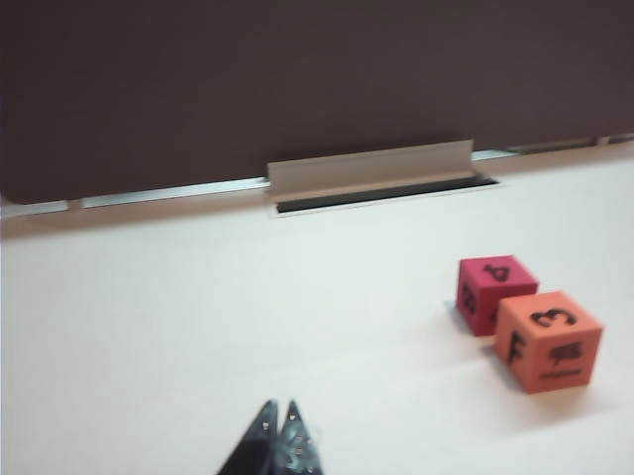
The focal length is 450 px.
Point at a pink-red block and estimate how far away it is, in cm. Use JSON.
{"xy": [494, 291], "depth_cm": 37.3}
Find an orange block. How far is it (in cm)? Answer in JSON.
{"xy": [547, 341], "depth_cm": 31.1}
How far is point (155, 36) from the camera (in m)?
0.652
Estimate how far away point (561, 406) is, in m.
0.316
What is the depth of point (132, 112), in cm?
69.5
